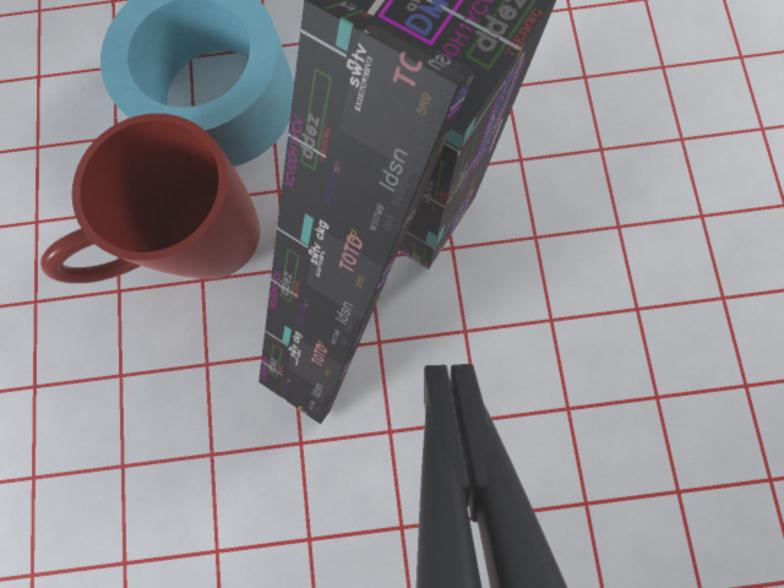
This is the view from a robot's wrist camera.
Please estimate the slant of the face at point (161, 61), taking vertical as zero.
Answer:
Approximately 0 deg
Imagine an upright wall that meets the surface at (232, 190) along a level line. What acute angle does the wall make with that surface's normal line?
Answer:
Approximately 90 deg
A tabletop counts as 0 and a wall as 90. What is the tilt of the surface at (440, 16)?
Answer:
Approximately 0 deg
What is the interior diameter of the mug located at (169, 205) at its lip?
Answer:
Approximately 7 cm
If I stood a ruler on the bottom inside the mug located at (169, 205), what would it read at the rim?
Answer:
Approximately 8 cm
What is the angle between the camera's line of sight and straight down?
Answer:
Approximately 10 deg
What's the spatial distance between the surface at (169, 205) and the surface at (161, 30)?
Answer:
Approximately 11 cm
